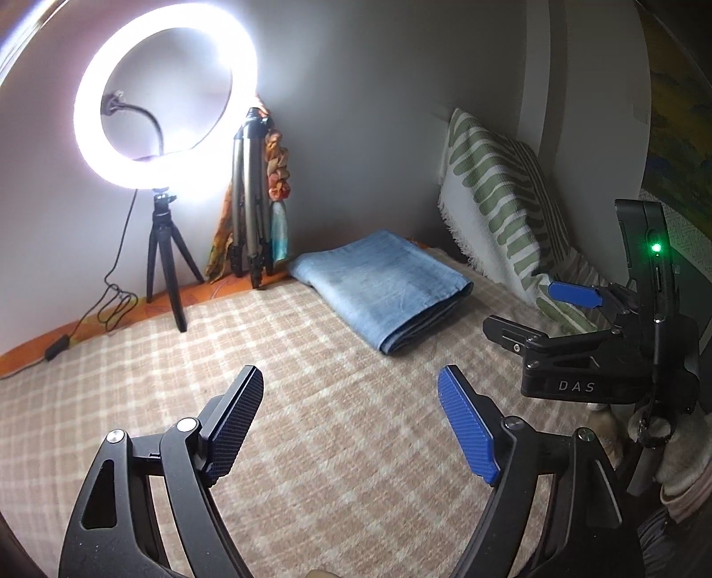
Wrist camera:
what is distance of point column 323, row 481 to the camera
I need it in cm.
20.5 cm
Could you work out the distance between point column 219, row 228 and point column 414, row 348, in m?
0.366 m
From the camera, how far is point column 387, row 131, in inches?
20.5 in
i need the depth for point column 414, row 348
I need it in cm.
37.2 cm
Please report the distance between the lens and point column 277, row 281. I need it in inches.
19.1 in
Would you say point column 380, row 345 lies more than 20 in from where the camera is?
no
